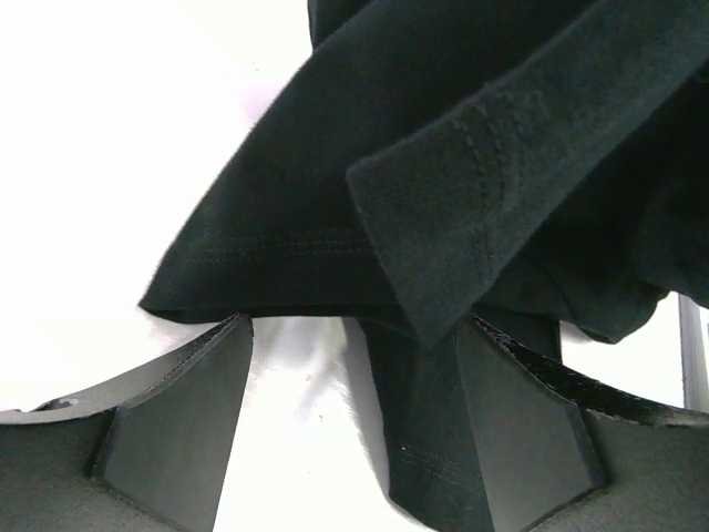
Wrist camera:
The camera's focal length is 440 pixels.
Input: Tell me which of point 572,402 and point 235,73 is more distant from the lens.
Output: point 235,73
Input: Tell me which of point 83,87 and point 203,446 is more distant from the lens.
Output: point 83,87
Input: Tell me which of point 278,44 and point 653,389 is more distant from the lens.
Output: point 653,389
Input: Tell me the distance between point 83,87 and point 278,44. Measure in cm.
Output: 10.0
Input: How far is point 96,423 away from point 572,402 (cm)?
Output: 7.5
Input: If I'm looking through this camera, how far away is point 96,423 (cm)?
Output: 6.2
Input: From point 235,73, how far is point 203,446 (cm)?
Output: 16.7
